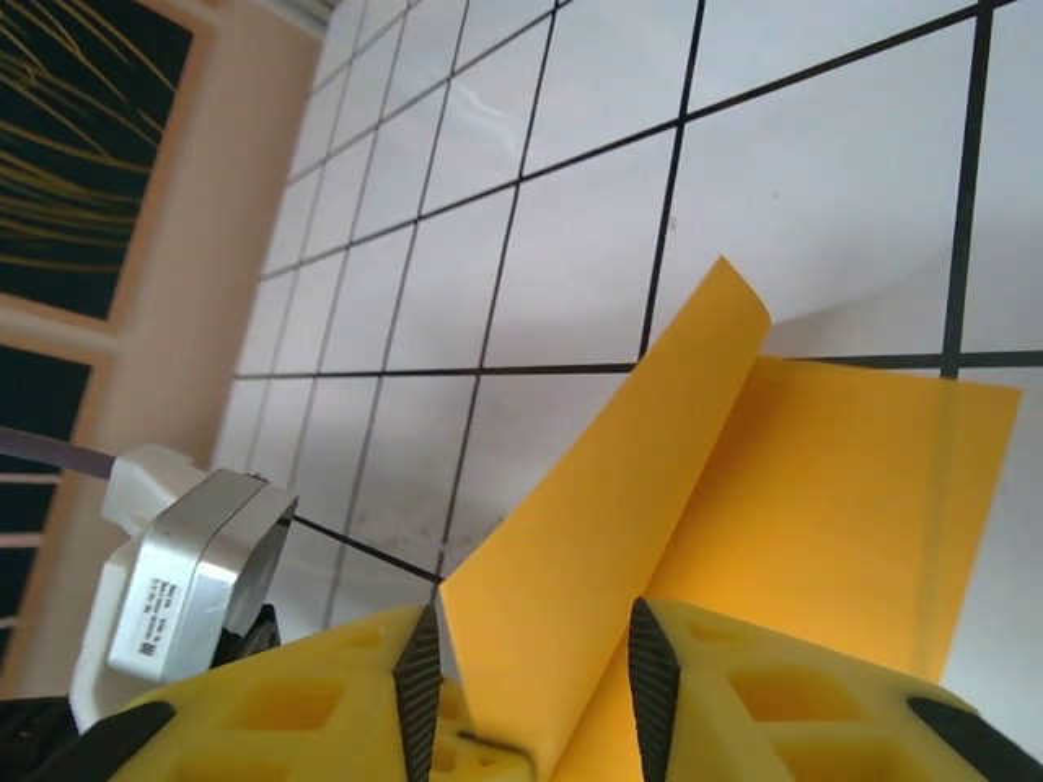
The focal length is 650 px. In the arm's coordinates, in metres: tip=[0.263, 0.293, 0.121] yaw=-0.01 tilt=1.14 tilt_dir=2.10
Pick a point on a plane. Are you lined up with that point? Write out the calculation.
Plane: at (652, 522)
Spot straight below the gripper: (864, 655)
Gap right in the picture ≈ -0.032 m
Gap up in the picture ≈ 0.034 m
Picture right, in the arm's axes = (cos(yaw), sin(yaw)) = (cos(-0.01), sin(-0.01)) = (1.000, -0.010)
Picture up, in the arm's axes = (-sin(yaw), cos(yaw)) = (0.010, 1.000)
Move = gap right * picture right + gap up * picture up = -0.032 * (1.000, -0.010) + 0.034 * (0.010, 1.000) = (-0.032, 0.034) m
Goal = tip + move = (0.263, 0.293) + (-0.032, 0.034) = (0.231, 0.327) m
Distance to move = sqrt((-0.032)^2 + 0.034^2) = 0.047 m
Lined up (within 0.02 m)? 0.047 >= 0.02, so no
